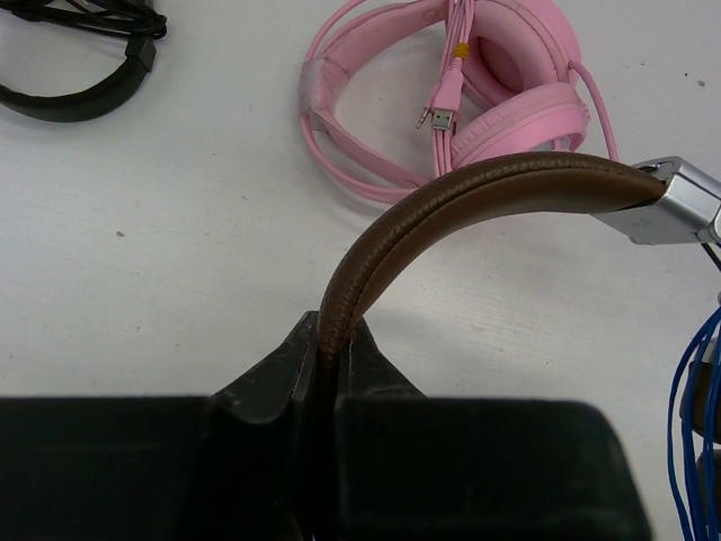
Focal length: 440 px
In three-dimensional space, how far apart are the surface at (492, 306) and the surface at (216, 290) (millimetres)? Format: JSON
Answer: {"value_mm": 224}
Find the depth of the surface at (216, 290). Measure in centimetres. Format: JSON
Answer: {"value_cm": 35.7}
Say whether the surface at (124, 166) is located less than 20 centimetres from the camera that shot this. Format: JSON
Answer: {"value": false}
